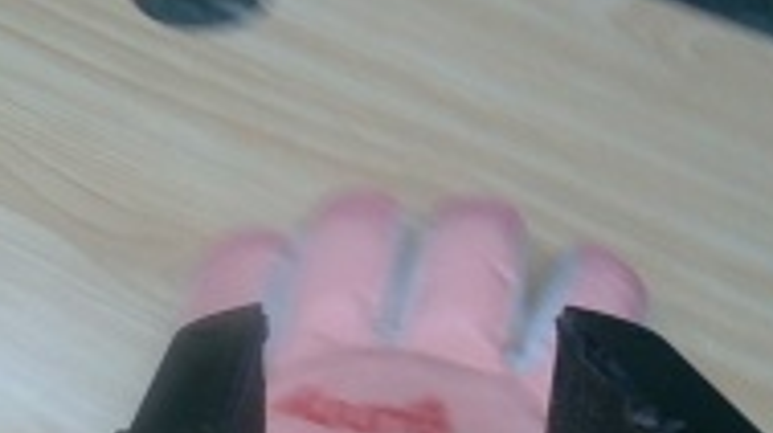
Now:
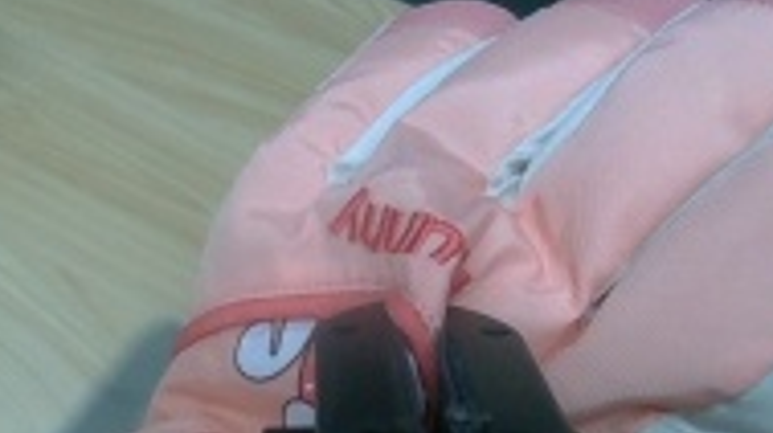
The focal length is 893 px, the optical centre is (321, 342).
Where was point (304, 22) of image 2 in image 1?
out of view
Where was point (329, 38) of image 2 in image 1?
out of view
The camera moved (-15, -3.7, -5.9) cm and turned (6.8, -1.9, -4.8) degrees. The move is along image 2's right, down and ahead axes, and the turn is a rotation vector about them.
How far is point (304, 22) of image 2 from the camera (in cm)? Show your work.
Same point in image 1: out of view, so can't triangulate
Depth by eye ~ 44.6 cm
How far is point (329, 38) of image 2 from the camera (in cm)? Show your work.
Same point in image 1: out of view, so can't triangulate
Depth by eye ~ 44.0 cm
